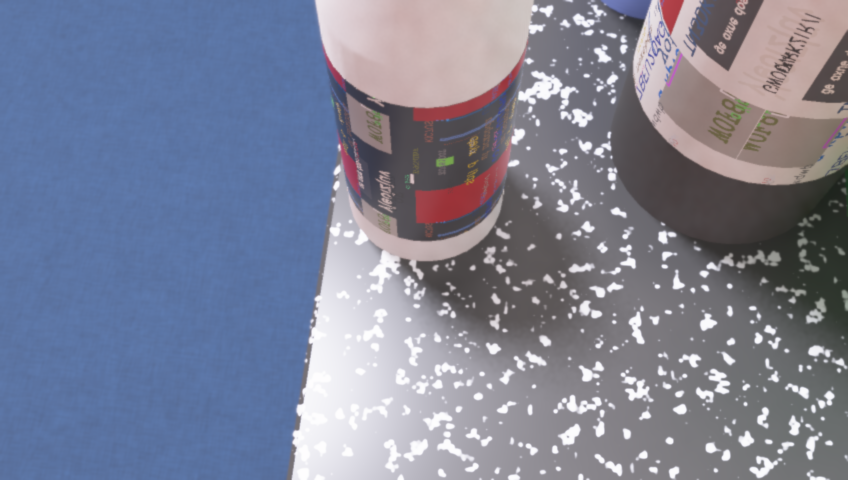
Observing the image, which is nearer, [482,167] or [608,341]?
[482,167]

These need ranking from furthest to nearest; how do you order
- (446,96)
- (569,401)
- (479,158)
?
(569,401), (479,158), (446,96)

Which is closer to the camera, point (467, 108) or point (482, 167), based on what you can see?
point (467, 108)

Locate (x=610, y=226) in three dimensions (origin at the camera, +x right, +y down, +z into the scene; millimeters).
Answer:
(63, -5, 295)

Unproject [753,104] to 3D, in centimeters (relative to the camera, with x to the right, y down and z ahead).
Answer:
(8.6, -3.5, 22.7)

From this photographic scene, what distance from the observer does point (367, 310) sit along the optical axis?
11.09 inches

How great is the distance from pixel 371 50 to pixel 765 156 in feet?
0.388

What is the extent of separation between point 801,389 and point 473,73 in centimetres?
15.1

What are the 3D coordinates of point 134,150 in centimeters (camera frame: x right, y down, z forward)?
(-42.4, -13.1, 127.6)

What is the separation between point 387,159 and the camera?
0.772 ft

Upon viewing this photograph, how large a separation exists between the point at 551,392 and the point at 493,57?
4.51 inches

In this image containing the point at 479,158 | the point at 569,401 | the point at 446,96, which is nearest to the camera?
the point at 446,96

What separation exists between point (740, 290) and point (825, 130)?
2.78 inches

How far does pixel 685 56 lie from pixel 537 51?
0.100m

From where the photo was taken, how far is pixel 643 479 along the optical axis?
25.8cm

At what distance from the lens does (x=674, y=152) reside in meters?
0.263

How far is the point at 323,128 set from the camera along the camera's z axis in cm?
129.1

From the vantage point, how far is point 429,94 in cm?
20.5

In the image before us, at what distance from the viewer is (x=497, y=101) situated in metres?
0.220

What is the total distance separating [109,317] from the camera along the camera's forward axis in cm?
116.1

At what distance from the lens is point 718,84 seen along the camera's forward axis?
22.9cm

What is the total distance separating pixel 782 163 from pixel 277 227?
1.020 m
